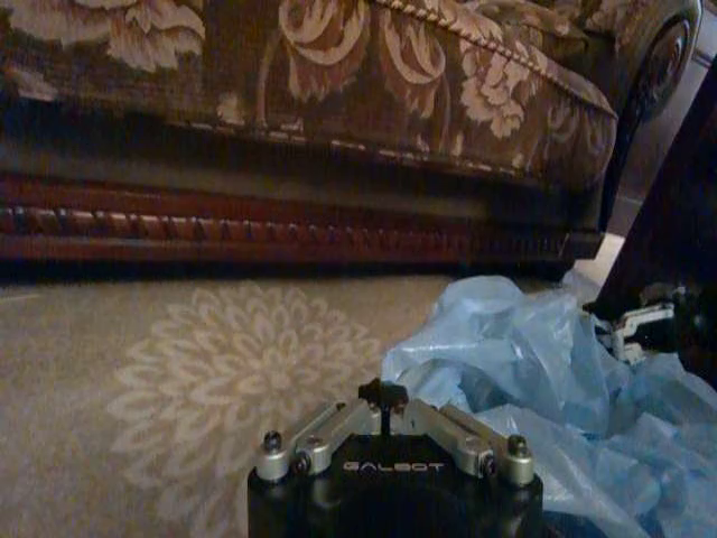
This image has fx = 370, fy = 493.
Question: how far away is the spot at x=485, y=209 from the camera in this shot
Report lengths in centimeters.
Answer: 93.7

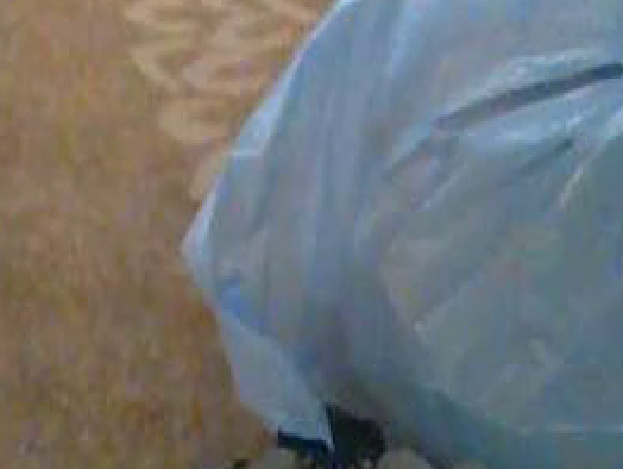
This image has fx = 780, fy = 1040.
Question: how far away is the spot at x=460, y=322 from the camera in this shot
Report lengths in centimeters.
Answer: 16.9

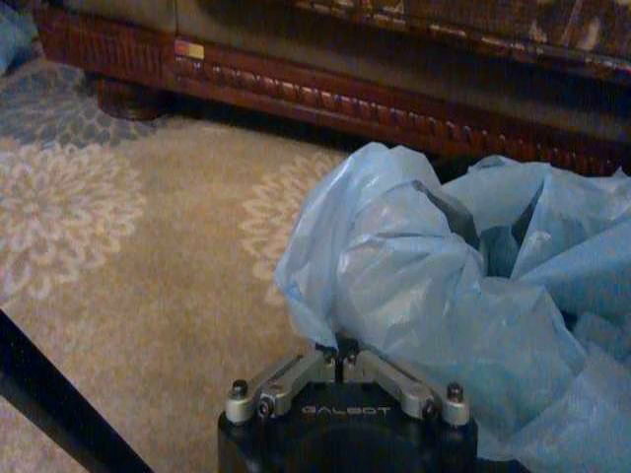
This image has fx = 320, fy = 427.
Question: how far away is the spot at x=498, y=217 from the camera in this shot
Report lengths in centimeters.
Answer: 22.9

